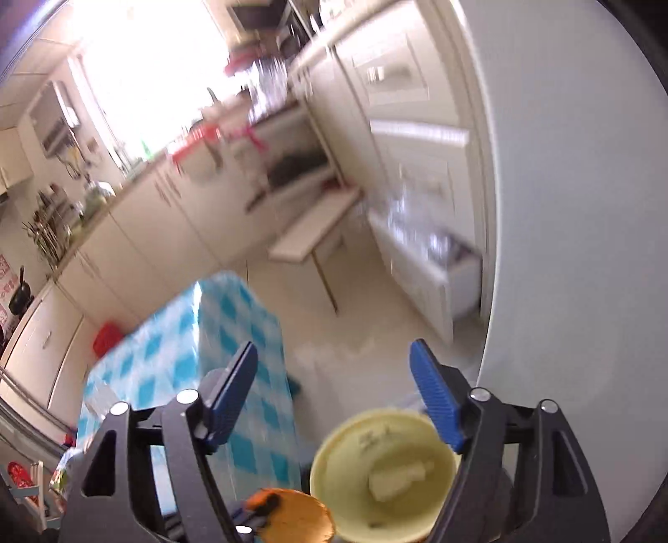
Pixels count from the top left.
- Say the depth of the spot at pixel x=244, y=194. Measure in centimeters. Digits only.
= 116.6
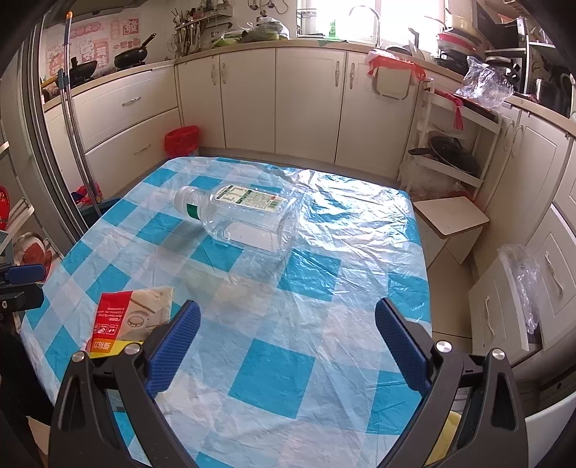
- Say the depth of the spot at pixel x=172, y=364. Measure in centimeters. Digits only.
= 7.2
